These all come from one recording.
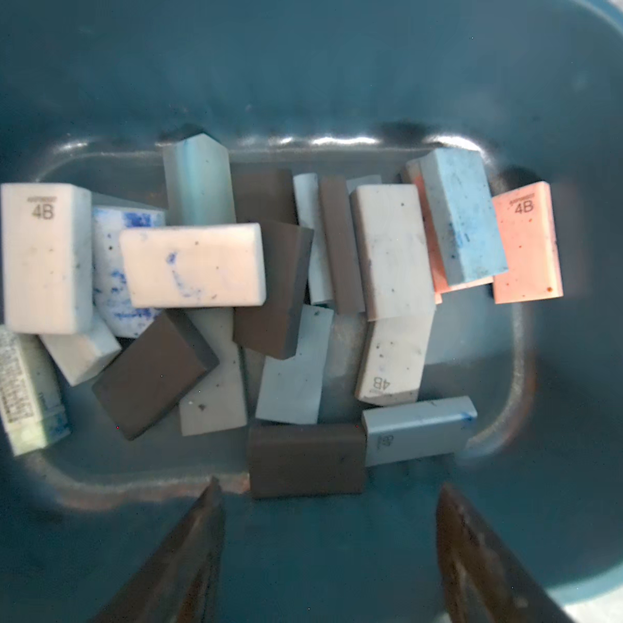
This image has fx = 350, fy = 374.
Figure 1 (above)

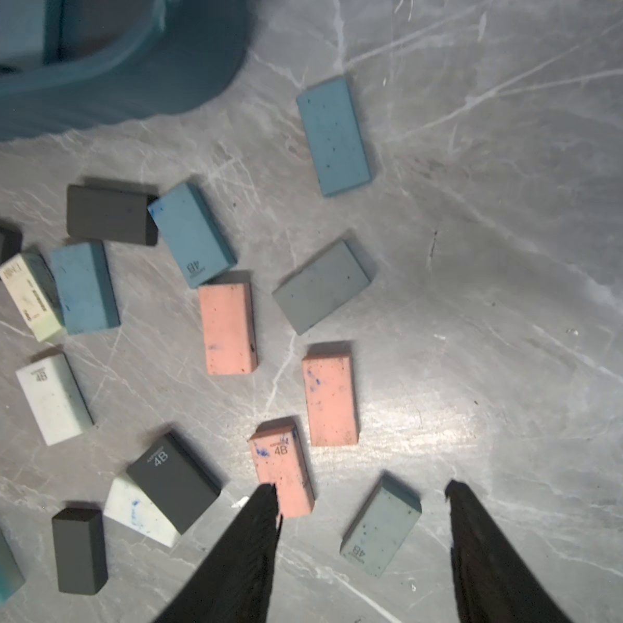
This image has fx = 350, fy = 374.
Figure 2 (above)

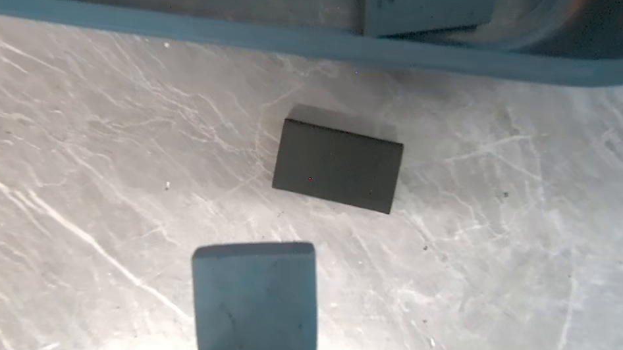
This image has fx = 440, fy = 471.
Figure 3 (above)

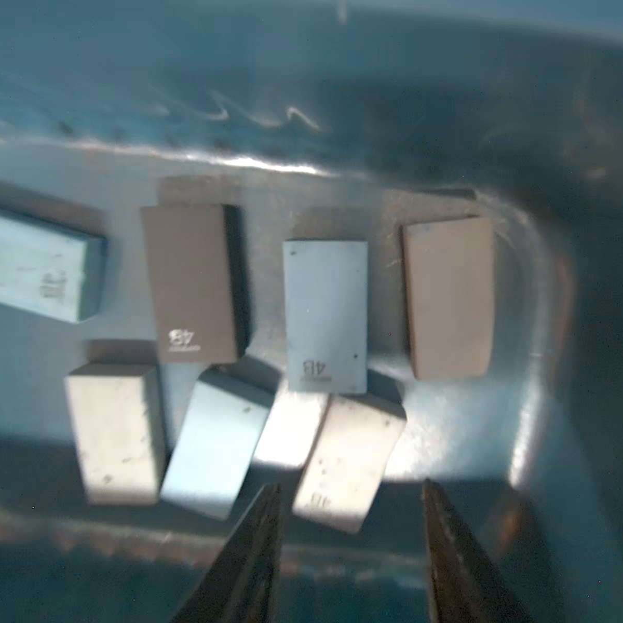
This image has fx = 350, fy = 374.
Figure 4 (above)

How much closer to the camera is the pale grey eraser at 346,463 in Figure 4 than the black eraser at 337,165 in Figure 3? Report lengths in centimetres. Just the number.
4.8

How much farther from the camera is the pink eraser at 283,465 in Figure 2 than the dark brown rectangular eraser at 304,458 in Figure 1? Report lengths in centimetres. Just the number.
5.4

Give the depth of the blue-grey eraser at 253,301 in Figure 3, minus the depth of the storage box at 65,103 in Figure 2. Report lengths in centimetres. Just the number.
-5.2

